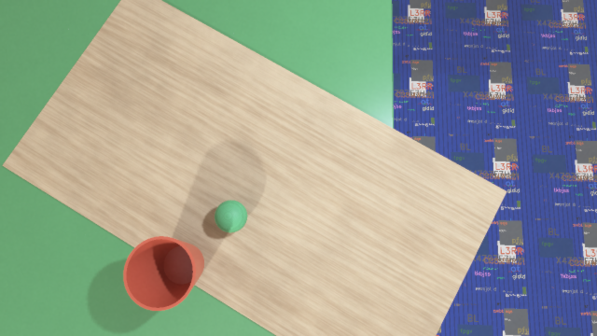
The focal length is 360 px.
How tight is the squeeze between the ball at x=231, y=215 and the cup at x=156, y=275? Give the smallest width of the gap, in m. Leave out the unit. 0.04
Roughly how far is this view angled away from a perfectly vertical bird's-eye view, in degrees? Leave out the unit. 9
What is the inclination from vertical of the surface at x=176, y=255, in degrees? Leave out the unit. 90
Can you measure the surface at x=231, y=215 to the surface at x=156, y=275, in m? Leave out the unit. 0.12
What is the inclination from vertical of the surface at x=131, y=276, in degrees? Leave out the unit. 9
